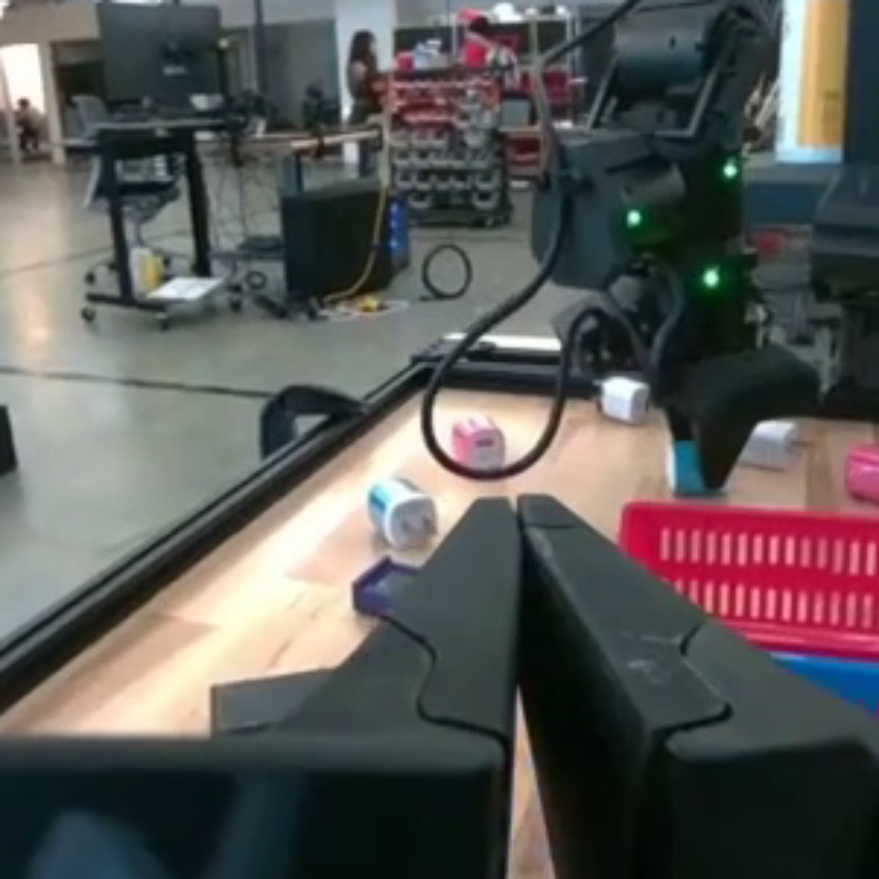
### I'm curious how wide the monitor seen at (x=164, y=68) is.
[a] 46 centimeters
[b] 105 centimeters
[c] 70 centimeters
a

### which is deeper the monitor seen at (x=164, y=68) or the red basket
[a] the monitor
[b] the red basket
a

